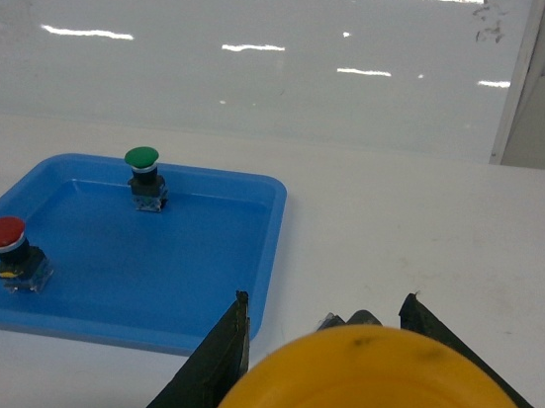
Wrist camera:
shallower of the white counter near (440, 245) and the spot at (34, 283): spot at (34, 283)
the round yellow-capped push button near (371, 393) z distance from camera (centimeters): 6
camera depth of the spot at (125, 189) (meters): 0.54
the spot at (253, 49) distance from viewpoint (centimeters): 64
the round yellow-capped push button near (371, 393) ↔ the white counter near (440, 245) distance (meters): 0.47
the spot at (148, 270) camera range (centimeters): 43
